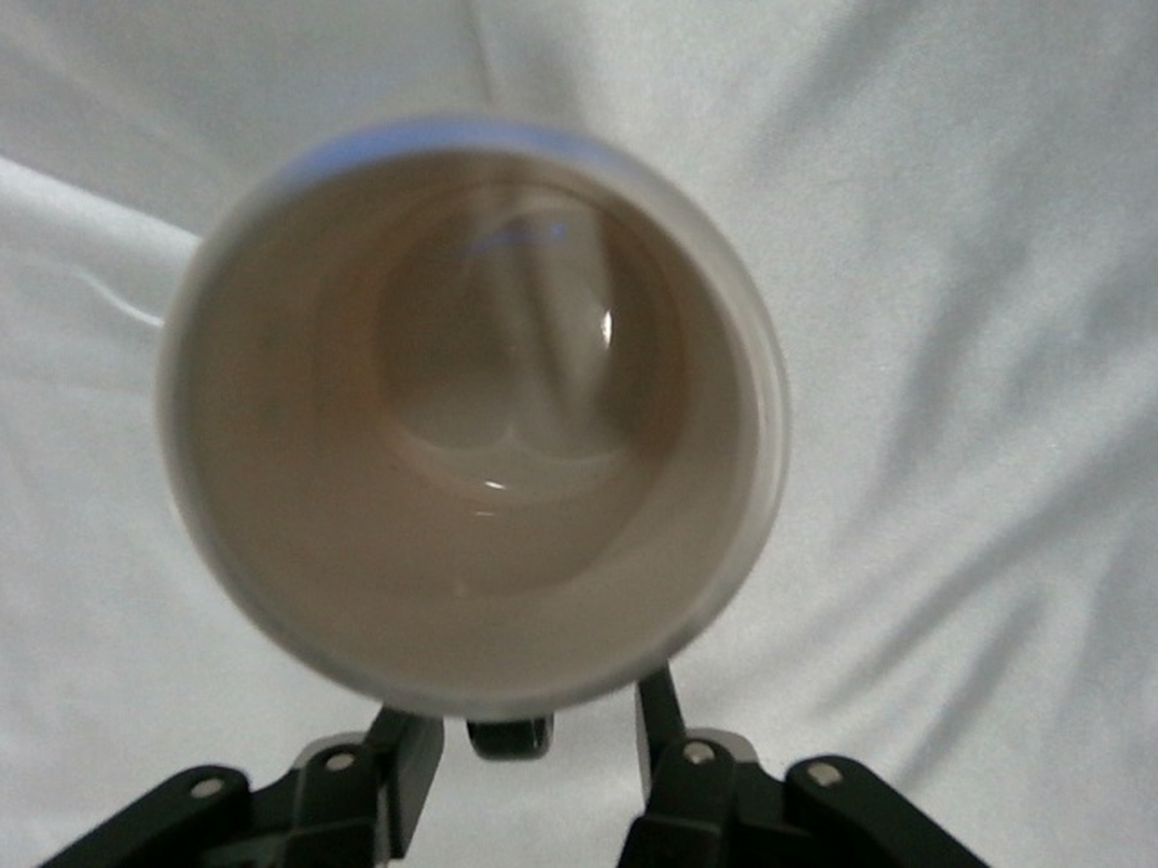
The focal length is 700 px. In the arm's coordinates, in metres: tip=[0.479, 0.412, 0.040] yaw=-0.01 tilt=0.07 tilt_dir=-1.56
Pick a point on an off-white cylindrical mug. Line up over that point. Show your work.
Off-white cylindrical mug: pixel (473, 405)
Where the gripper would land: (537, 691)
Error right in the image: about -0.018 m
Error up in the image: about 0.064 m
Image right, in the arm's axes = (cos(yaw), sin(yaw)) = (cos(-0.01), sin(-0.01)) = (1.000, -0.010)
Image up, in the arm's axes = (-sin(yaw), cos(yaw)) = (0.010, 1.000)
Move = error right * image right + error up * image up = -0.018 * (1.000, -0.010) + 0.064 * (0.010, 1.000) = (-0.017, 0.064) m
New position = tip + move = (0.479, 0.412) + (-0.017, 0.064) = (0.462, 0.476) m
Distance to move = sqrt((-0.017)^2 + 0.064^2) = 0.066 m
Lined up before the move (within 0.02 m)? 0.066 >= 0.02, so no
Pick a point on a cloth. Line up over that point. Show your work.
Cloth: pixel (927, 176)
Where the gripper would land: (537, 691)
Error right in the image: about 0.102 m
Error up in the image: about 0.121 m
Image right, in the arm's axes = (cos(yaw), sin(yaw)) = (cos(-0.01), sin(-0.01)) = (1.000, -0.010)
Image up, in the arm's axes = (-sin(yaw), cos(yaw)) = (0.010, 1.000)
Move = error right * image right + error up * image up = 0.102 * (1.000, -0.010) + 0.121 * (0.010, 1.000) = (0.103, 0.120) m
New position = tip + move = (0.479, 0.412) + (0.103, 0.120) = (0.582, 0.532) m
Distance to move = sqrt(0.103^2 + 0.120^2) = 0.158 m
Lined up before the move (within 0.02 m)? 0.158 >= 0.02, so no
